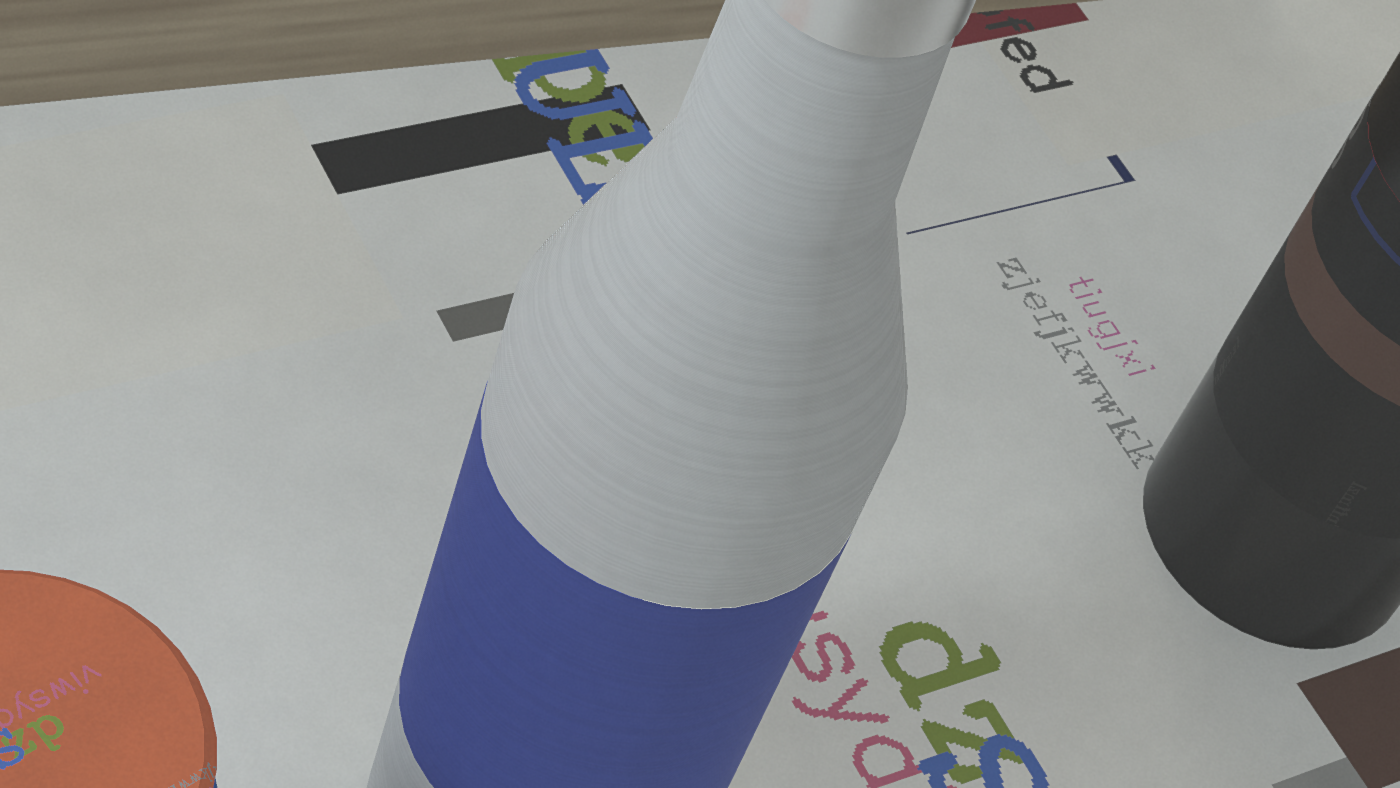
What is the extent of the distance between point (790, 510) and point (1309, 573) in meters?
0.204

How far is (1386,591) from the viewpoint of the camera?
1.906 ft

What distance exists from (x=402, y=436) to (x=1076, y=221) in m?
0.177

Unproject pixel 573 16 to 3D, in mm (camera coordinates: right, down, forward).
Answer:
(-28, -85, 641)

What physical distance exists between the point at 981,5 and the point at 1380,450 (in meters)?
0.192

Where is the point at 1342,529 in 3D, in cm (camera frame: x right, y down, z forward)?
(12.7, 2.7, 56.1)

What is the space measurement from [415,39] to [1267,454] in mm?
207

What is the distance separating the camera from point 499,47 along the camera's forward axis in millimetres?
640

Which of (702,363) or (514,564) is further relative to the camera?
(514,564)

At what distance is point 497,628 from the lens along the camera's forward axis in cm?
43.6

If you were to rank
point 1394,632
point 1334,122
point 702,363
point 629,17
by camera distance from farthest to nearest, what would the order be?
point 1334,122 → point 629,17 → point 1394,632 → point 702,363

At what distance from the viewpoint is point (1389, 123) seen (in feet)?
1.681

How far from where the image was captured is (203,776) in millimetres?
396

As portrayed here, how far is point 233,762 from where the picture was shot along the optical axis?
0.514 metres

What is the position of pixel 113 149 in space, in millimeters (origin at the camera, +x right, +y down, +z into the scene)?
(-123, -51, 598)

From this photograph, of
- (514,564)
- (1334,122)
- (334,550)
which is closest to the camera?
(514,564)

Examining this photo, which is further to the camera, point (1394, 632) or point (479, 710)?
point (1394, 632)

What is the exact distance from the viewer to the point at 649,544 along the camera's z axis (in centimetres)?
40.5

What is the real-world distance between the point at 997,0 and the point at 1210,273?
3.52 inches

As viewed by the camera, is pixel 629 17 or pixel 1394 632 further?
pixel 629 17

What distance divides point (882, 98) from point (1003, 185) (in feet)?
0.995

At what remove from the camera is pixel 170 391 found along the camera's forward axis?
0.562 metres

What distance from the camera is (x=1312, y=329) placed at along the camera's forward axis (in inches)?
21.23
